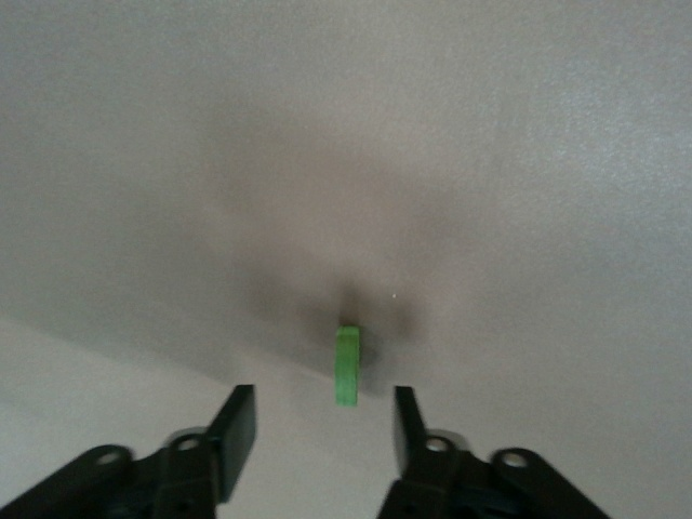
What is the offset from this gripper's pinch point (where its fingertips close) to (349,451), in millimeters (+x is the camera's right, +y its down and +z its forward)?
(10, 22, 24)

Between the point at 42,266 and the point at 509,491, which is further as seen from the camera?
the point at 42,266

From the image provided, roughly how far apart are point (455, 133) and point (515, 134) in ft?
0.061

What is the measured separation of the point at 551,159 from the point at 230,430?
0.435 feet

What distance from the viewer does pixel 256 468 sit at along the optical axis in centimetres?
19.8

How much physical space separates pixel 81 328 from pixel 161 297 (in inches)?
1.65

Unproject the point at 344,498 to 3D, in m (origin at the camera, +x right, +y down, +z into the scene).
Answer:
(-0.002, 0.113, 0.200)

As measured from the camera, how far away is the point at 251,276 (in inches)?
6.28

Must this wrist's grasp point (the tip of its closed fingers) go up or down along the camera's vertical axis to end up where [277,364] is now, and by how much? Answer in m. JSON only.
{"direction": "up", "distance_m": 0.020}

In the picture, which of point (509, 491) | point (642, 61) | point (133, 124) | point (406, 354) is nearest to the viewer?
point (509, 491)

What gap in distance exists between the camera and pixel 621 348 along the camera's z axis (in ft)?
0.515

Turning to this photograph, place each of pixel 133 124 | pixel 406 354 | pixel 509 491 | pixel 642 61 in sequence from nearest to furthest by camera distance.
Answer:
pixel 509 491
pixel 642 61
pixel 133 124
pixel 406 354

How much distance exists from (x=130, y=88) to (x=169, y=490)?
0.122 m

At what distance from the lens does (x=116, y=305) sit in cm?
17.1

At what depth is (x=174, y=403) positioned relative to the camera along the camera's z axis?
0.187 metres

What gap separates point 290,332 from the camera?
0.168 m

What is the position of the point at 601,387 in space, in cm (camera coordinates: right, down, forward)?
(10.0, 4.9, 16.4)

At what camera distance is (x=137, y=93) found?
13.8cm

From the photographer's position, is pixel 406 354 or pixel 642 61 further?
pixel 406 354

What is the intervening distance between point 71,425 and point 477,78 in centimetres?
22.9

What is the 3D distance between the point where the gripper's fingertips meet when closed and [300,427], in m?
0.027

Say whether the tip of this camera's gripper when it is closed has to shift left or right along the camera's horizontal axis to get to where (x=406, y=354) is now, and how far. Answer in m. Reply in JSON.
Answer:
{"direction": "right", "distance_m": 0.033}

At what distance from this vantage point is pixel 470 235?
14.6 centimetres

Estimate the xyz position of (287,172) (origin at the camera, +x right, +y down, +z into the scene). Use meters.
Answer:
(-0.021, -0.031, 0.143)

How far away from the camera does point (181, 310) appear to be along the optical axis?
6.64 inches

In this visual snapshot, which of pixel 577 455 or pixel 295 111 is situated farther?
pixel 577 455

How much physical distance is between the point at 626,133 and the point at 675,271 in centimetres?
5.3
